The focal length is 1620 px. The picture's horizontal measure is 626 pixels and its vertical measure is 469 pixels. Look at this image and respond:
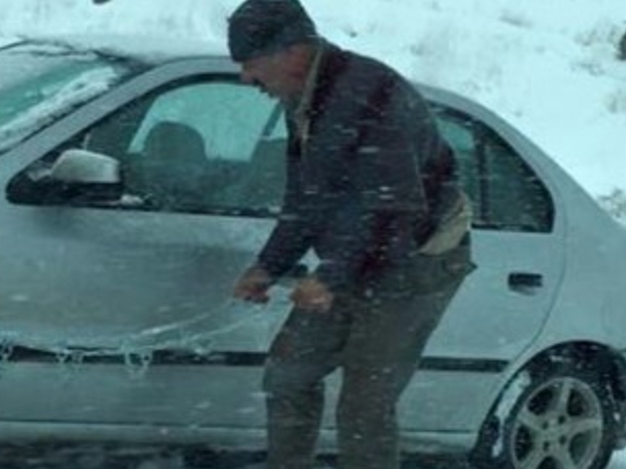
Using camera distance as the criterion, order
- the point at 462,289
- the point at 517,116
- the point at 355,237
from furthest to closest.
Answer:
1. the point at 517,116
2. the point at 462,289
3. the point at 355,237

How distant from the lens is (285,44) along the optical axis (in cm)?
463

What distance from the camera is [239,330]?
530cm

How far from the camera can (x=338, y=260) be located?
470cm

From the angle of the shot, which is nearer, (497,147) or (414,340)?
(414,340)

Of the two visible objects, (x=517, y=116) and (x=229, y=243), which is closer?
(x=229, y=243)

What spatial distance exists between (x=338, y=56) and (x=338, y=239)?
53 centimetres

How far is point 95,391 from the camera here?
5.06 metres

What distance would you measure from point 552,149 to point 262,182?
10361mm

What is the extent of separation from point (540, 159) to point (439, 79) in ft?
35.5

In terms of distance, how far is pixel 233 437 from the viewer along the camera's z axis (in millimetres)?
5392

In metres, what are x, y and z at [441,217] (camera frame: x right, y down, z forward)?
(0.39, -0.05, 4.91)

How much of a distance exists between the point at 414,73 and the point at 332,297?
39.4 ft

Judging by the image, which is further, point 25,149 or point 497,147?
point 497,147

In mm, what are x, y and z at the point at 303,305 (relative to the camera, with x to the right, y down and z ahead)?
(-28, 207, 4740)

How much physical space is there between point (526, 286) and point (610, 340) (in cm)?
43

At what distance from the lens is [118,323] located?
509 centimetres

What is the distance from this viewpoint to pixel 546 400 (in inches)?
241

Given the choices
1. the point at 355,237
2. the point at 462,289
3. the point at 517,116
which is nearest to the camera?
the point at 355,237

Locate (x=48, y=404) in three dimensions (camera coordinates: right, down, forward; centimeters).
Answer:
(-82, 53, 500)

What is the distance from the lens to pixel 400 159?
184 inches

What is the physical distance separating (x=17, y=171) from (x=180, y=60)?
29.8 inches

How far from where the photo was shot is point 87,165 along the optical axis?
486 centimetres
